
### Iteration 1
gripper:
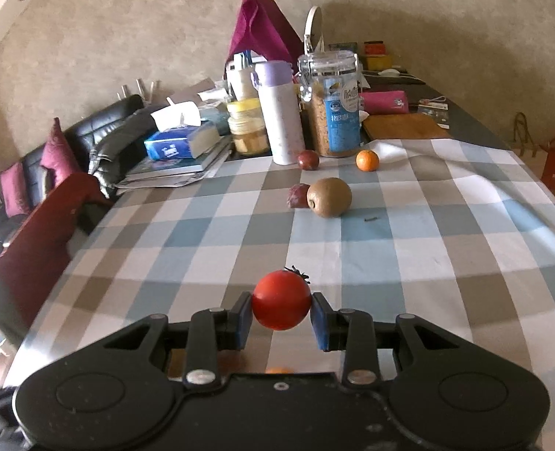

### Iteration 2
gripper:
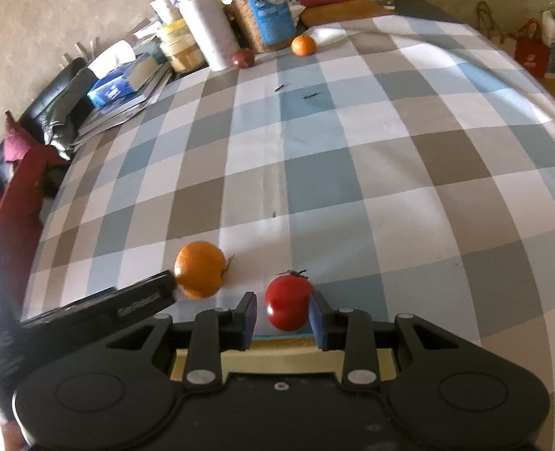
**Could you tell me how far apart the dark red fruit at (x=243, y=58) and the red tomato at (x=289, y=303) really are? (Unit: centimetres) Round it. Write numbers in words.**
Thirty-nine centimetres

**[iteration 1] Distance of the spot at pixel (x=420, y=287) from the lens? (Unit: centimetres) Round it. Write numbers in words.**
Twenty-five centimetres

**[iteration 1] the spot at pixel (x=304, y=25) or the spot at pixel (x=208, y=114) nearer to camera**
The spot at pixel (x=208, y=114)

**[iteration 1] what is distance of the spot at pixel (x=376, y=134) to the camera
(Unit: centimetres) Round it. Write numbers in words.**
Fifty-one centimetres

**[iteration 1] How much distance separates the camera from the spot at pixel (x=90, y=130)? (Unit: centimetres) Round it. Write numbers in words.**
One hundred fifty-eight centimetres

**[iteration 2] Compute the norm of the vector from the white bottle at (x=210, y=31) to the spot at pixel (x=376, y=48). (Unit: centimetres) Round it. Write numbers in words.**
Twenty-seven centimetres

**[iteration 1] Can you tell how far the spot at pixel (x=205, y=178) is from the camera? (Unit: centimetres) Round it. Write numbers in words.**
Fifty-three centimetres

